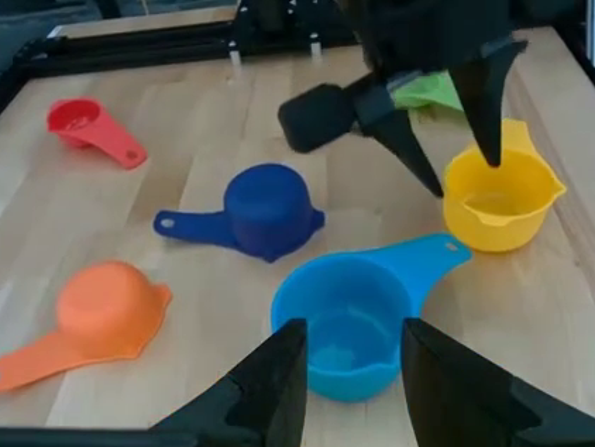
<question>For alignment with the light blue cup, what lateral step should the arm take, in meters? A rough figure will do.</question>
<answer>Should be 0.02 m to the right.</answer>
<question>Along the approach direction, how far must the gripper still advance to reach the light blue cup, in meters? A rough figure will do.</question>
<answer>The light blue cup is 0.19 m ahead.</answer>
